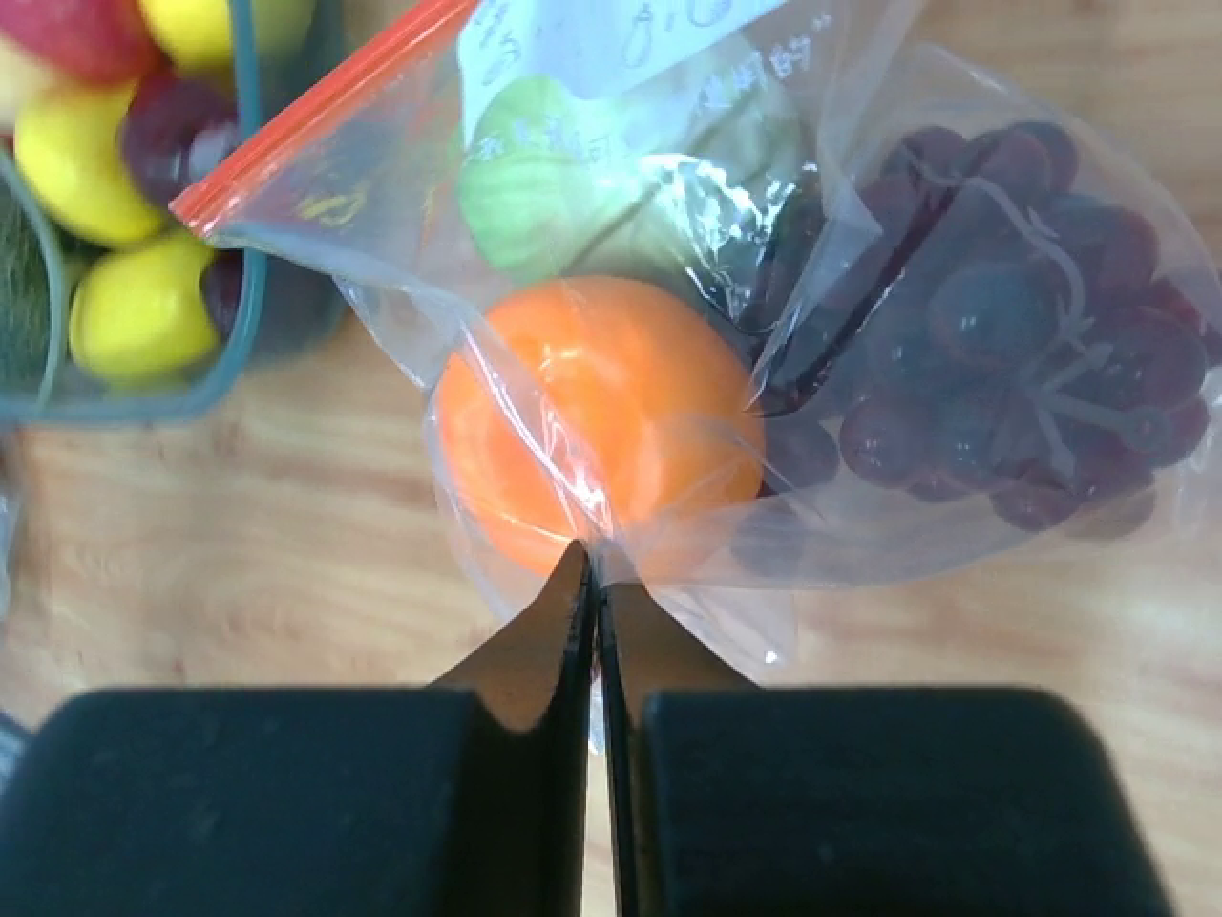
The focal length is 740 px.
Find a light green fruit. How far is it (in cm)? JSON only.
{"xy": [634, 182], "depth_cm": 17.3}
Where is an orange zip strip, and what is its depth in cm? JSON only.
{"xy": [371, 67], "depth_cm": 20.8}
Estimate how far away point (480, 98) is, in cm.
19.3
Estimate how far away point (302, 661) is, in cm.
40.8
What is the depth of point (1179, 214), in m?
0.188
